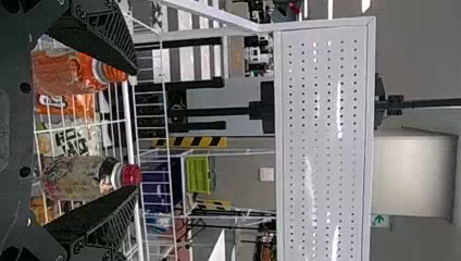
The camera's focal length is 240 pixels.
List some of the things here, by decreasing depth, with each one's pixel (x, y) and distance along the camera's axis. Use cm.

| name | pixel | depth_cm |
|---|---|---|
| green exit sign | [377, 220] | 283.6 |
| green plastic crate | [200, 176] | 195.8 |
| white perforated metal panel | [325, 91] | 47.0 |
| bottle with red cap | [87, 177] | 31.7 |
| orange snack package | [57, 72] | 29.8 |

